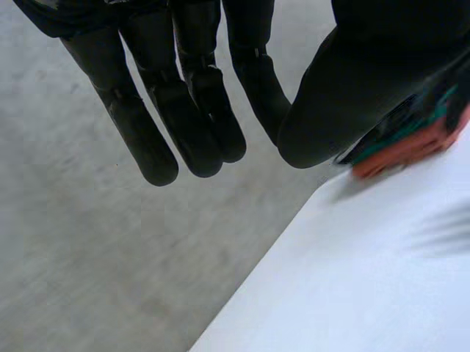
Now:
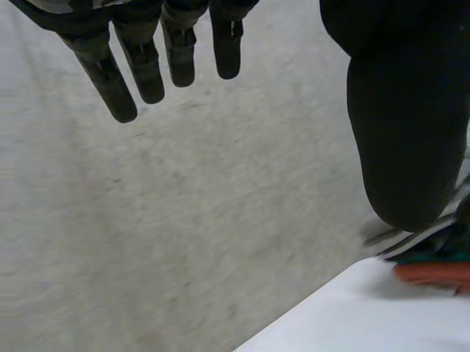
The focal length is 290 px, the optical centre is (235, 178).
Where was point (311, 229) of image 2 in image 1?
[271, 169]
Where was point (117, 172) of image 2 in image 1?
[65, 152]
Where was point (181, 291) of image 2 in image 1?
[170, 251]
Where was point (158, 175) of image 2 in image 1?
[110, 147]
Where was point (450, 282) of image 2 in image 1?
[397, 160]
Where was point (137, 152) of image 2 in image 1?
[81, 128]
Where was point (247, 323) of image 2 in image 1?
[240, 264]
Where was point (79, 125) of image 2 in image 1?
[6, 111]
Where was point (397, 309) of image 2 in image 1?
[364, 196]
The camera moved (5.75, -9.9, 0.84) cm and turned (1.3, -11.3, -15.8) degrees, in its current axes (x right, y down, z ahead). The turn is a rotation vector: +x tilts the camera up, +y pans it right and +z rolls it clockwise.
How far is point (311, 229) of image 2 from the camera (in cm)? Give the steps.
Same point in image 1: (271, 169)
Lens distortion: small
Without the rotation = (271, 169) rotated by (-1.3, 11.3, 15.8) degrees = (331, 194)
Parallax in y = 194 - 229 = -35 px
Pixels from centre = 194 - 178 = 16 px
Depth = (focal length * move down - pixels from centre * move ahead) / parallax = (290 * (-9.9) - 16 * 0.84) / (-35) = (-2871 - 13.44) / (-35) = -2884.44 / (-35) = 82.4 cm
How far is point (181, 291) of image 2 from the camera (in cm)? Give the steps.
Same point in image 1: (170, 251)
Lens distortion: small
Without the rotation = (170, 251) rotated by (-1.3, 11.3, 15.8) degrees = (210, 243)
Parallax in y = 243 - 291 = -48 px
Pixels from centre = 243 - 178 = 65 px
Depth = (focal length * move down - pixels from centre * move ahead) / parallax = (290 * (-9.9) - 65 * 0.84) / (-48) = (-2871 - 54.6) / (-48) = -2925.6 / (-48) = 60.9 cm
